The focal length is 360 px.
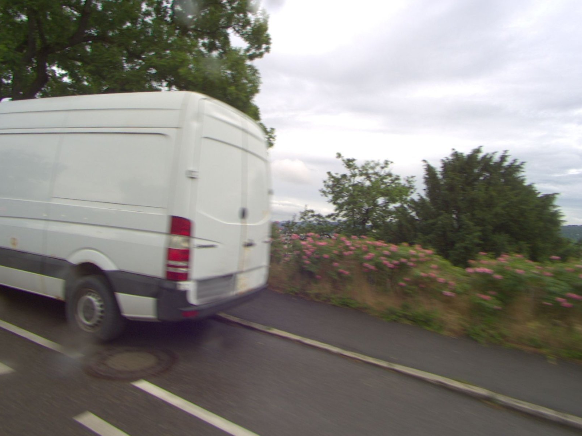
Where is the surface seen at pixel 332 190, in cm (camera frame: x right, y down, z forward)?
(314, -197, 2737)

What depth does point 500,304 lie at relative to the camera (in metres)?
5.32

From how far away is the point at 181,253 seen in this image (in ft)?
10.8

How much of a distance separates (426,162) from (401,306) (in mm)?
9581

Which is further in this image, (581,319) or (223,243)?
(581,319)

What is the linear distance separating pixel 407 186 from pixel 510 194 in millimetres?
11974

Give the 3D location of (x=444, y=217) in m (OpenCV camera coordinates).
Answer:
(4.97, -0.03, 11.70)

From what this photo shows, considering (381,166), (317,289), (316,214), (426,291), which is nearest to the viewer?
(426,291)

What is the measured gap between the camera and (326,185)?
26474 millimetres

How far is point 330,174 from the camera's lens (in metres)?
26.4

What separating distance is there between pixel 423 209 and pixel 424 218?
1507 millimetres

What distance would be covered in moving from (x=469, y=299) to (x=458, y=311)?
0.24 m

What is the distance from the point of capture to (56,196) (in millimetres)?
3910

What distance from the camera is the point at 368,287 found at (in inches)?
267

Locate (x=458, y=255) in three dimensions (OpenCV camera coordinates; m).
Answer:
(5.28, 1.15, 11.36)

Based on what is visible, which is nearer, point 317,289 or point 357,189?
point 317,289

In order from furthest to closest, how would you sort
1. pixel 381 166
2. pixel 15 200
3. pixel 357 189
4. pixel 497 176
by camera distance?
pixel 381 166, pixel 357 189, pixel 497 176, pixel 15 200

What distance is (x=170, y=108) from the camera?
3506 mm

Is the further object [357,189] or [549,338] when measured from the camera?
[357,189]

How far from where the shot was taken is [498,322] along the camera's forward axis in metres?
5.36

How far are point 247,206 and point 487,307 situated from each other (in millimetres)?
3767

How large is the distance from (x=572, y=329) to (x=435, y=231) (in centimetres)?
704

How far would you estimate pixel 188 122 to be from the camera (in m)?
3.42
